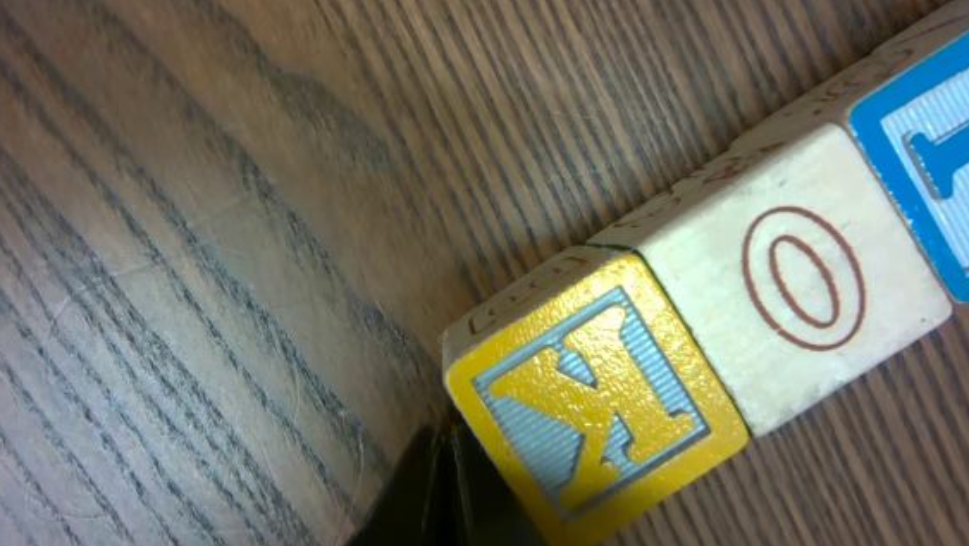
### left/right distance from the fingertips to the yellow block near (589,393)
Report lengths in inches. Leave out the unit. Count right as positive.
+0.8

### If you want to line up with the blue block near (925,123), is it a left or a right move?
right

